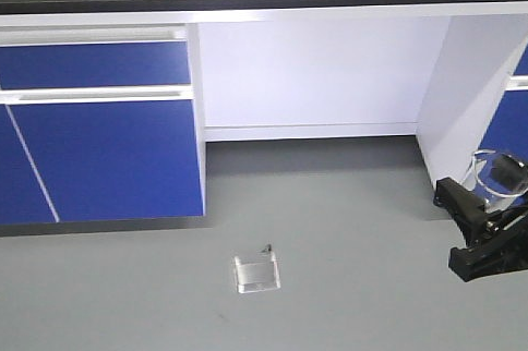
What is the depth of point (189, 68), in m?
1.108
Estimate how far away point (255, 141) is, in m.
1.765
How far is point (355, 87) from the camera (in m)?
1.617
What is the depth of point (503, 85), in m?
1.198
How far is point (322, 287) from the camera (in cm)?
144.9
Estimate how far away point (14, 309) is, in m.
1.430
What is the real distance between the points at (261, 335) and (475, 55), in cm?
87.6
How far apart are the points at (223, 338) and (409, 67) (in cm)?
92.8
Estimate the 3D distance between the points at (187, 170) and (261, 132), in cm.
45.7
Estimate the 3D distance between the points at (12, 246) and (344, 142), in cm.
106.9
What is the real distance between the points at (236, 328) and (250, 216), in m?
0.359
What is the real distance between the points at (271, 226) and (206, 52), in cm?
52.9
